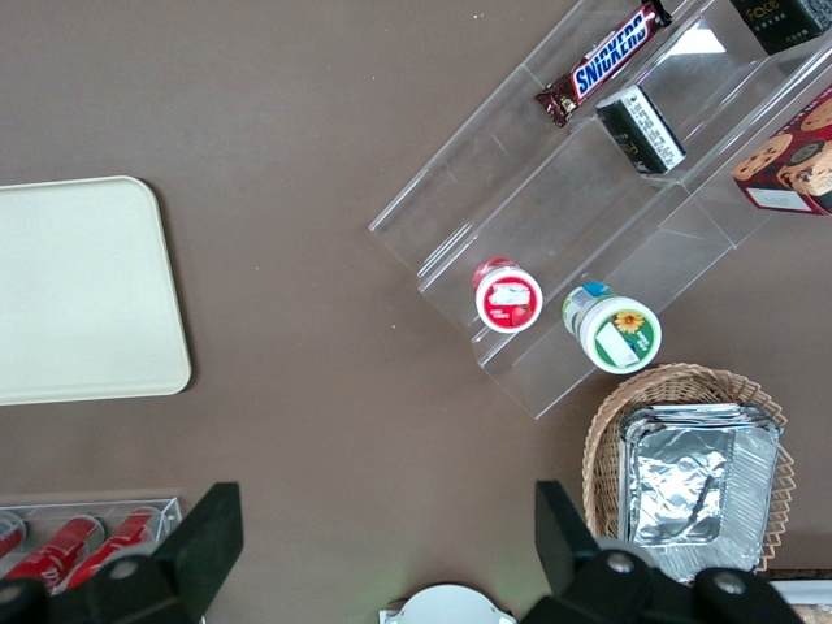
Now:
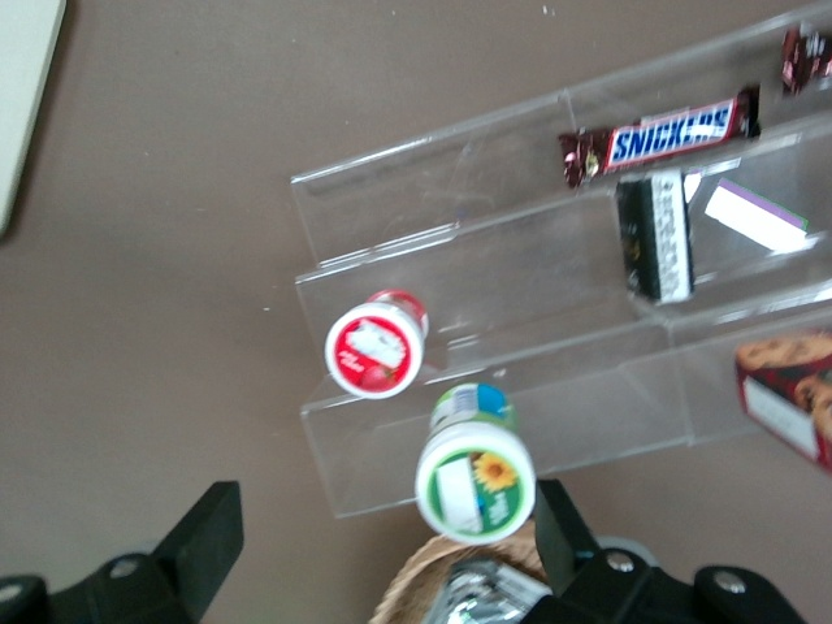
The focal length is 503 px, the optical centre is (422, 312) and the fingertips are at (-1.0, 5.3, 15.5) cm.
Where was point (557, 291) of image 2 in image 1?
[593, 201]
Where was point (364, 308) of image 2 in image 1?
[489, 278]
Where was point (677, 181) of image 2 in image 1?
[637, 91]
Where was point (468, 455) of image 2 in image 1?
[609, 319]
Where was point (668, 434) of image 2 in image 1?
[719, 249]
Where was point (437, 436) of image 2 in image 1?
[583, 322]
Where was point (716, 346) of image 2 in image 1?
[717, 177]
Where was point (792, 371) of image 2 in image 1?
[771, 166]
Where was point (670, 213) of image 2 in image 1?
[643, 114]
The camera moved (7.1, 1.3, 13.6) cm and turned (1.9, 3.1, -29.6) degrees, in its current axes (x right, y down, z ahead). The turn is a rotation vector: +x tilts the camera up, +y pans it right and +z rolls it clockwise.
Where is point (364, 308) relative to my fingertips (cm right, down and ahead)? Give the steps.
Match in image 1: (489, 278)
Lens distortion: small
Corrected for the turn = (489, 278) rotated by (-1.9, -3.1, 29.6) degrees = (466, 325)
Parallax in x = 466 - 364 = 102 px
Pixels from centre = 466 - 422 = 44 px
Depth = (focal length * move right - pixels from centre * move ahead) / parallax = (503 * 7.1 - 44 * 13.6) / 102 = (3571.3 - 598.4) / 102 = 2972.9 / 102 = 29.1 cm
Right of the camera = (x - centre x) * depth / focal length = (364 - 422) * 29.1 / 503 = -3.4 cm
Down from the camera = (y - centre y) * depth / focal length = (308 - 312) * 29.1 / 503 = -0.2 cm
Offset = (right, down, depth) - fingertips = (-3.4, -0.2, 29.1) - (-1.0, 5.3, 15.5) = (-2.4, -5.5, 13.6) cm
Between the fingers? no
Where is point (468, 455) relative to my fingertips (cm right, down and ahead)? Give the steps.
Match in image 1: (609, 319)
Lens distortion: small
Corrected for the turn = (609, 319) rotated by (-1.9, -3.1, 29.6) degrees = (549, 418)
Parallax in x = 549 - 468 = 81 px
Pixels from centre = 549 - 422 = 127 px
Depth = (focal length * move right - pixels from centre * move ahead) / parallax = (503 * 7.1 - 127 * 13.6) / 81 = (3571.3 - 1727.2) / 81 = 1844.1 / 81 = 22.8 cm
Right of the camera = (x - centre x) * depth / focal length = (468 - 422) * 22.8 / 503 = 2.1 cm
Down from the camera = (y - centre y) * depth / focal length = (455 - 312) * 22.8 / 503 = 6.5 cm
Offset = (right, down, depth) - fingertips = (2.1, 6.5, 22.8) - (-1.0, 5.3, 15.5) = (3.1, 1.2, 7.3) cm
Between the fingers? no
